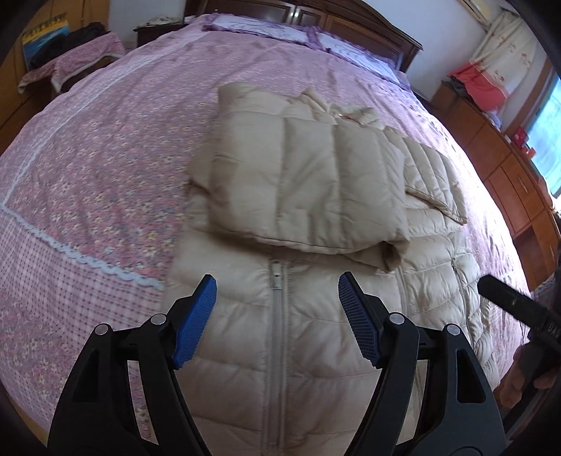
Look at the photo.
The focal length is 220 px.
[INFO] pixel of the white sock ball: Not in frame.
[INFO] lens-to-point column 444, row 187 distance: 11 in.
